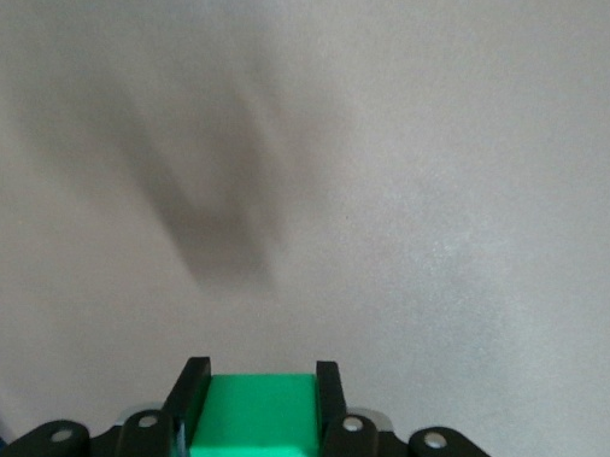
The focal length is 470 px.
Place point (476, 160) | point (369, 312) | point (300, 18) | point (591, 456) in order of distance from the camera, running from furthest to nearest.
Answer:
point (591, 456)
point (369, 312)
point (476, 160)
point (300, 18)

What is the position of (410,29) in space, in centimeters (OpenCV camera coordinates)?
(4.1, -7.7, 18.3)

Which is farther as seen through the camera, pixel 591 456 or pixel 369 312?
pixel 591 456

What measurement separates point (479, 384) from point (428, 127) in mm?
141

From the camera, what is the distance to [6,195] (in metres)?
0.213

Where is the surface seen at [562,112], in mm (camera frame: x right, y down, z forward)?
(106, -48, 195)

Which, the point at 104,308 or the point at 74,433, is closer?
the point at 74,433

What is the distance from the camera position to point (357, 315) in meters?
0.235

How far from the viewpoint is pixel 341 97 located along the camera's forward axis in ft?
0.637

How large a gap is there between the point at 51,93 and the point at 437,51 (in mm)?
162

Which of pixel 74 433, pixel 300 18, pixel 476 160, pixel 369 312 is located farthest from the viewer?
pixel 369 312

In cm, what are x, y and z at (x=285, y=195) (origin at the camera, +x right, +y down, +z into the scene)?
(-0.9, -1.5, 21.3)

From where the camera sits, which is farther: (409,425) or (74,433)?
(409,425)

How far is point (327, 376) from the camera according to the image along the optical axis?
14.6cm

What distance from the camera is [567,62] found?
0.611ft

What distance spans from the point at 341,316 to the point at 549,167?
0.117m

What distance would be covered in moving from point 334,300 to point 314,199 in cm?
5.3

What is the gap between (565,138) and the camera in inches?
7.82

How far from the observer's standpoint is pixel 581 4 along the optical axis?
17.8 centimetres

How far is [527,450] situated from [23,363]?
0.284 metres

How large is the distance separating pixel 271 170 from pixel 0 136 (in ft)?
0.403

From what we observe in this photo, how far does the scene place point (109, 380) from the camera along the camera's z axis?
0.254 m

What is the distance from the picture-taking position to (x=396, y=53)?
0.186 m
